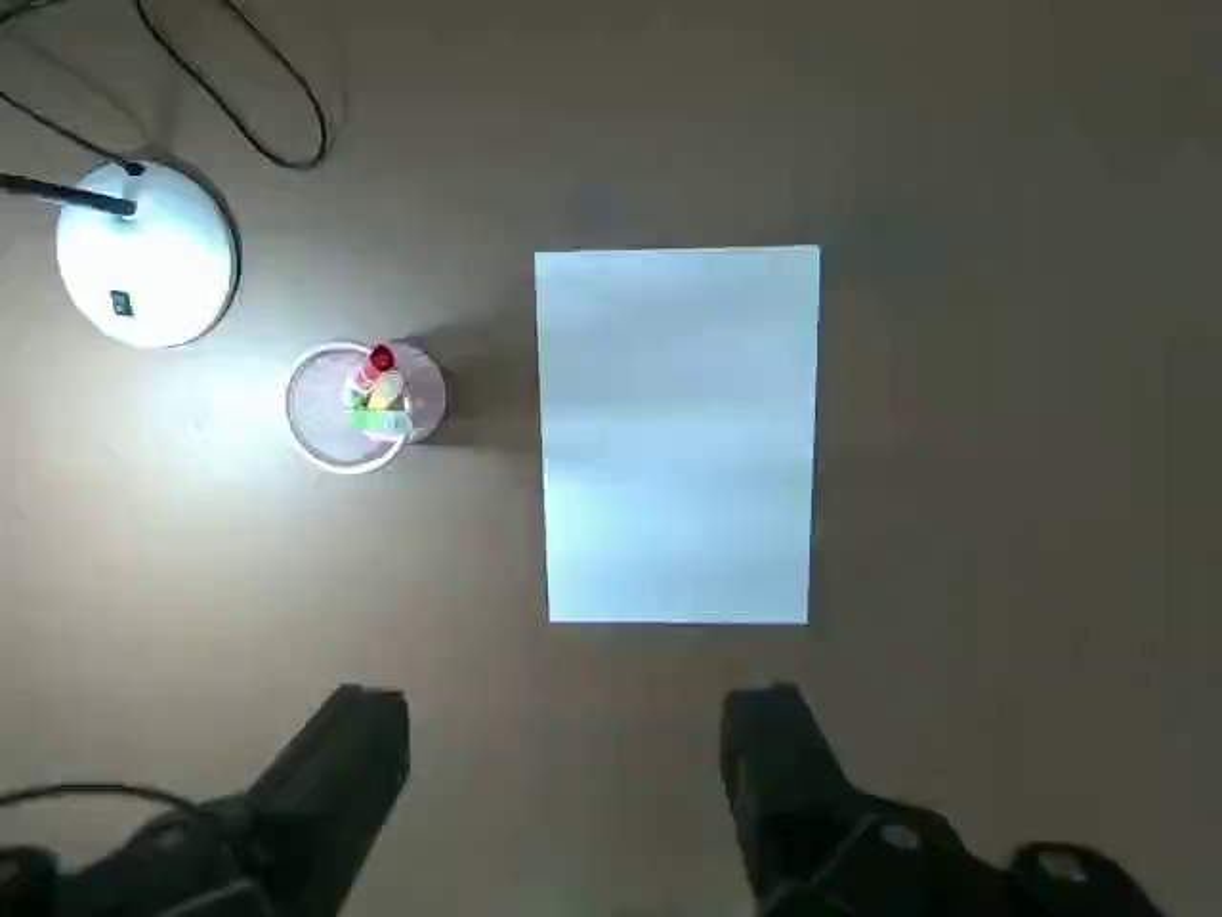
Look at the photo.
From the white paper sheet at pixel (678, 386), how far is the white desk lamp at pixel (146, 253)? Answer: Just about 41 cm.
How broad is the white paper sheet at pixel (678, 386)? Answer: 21 cm wide.
